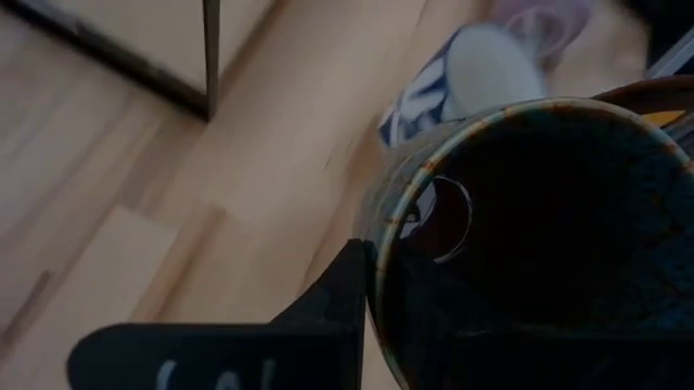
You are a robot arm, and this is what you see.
Query: What is the distance between the camera and point (31, 340)? Use a full sentence.
Result: Along the camera's viewing axis, point (31, 340) is 19.8 cm out.
Query: What is the distance between the camera and point (53, 107)? Use a full sentence.
Result: Along the camera's viewing axis, point (53, 107) is 22.0 cm out.
Query: What is the distance between the camera and point (313, 280)? Use a full sentence.
Result: Along the camera's viewing axis, point (313, 280) is 26.5 cm out.
Query: What is the distance between the camera and point (196, 338)? Use a full sentence.
Result: Along the camera's viewing axis, point (196, 338) is 3.4 cm out.
Query: What is the distance between the camera and point (548, 39)? Use a full sentence.
Result: Along the camera's viewing axis, point (548, 39) is 34.5 cm out.
Query: What is the distance between the camera and point (644, 120)? Use a full sentence.
Result: Along the camera's viewing axis, point (644, 120) is 9.3 cm out.
Query: Find the distance between point (630, 321) and point (313, 280). Use a full sentence.
Result: Going straight from point (630, 321) to point (313, 280) covers 19.4 cm.
